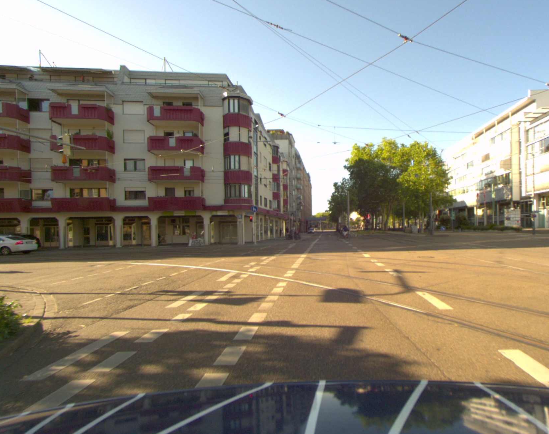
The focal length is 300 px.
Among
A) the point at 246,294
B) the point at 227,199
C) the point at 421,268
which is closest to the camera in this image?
the point at 246,294

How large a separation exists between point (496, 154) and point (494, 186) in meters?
7.42

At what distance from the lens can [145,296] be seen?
27.9 ft

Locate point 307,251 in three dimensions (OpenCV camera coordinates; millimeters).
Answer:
(2338, 2293, 19847)

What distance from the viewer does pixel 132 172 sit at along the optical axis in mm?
31744

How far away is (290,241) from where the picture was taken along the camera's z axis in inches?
1326

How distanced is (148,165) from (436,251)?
2707 centimetres

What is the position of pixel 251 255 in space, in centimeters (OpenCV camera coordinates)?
(-120, 234, 1868)

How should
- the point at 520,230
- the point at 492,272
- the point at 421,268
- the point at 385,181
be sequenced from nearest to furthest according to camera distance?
the point at 492,272 < the point at 421,268 < the point at 520,230 < the point at 385,181

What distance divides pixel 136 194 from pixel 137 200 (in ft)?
3.26

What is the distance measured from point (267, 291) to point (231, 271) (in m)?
4.23

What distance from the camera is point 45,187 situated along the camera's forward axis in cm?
3224

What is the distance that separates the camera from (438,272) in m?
10.3

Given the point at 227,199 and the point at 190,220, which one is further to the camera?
the point at 190,220

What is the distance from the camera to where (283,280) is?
942cm

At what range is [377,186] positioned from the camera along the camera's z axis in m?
63.6

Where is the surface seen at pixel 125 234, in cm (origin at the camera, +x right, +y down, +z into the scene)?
(-1544, 195, 3544)

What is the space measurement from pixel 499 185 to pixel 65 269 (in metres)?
77.2

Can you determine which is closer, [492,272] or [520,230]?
[492,272]

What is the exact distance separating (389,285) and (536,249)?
1517cm

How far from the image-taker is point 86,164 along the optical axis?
35.5 m

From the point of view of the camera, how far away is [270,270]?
1153cm

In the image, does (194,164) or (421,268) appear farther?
(194,164)
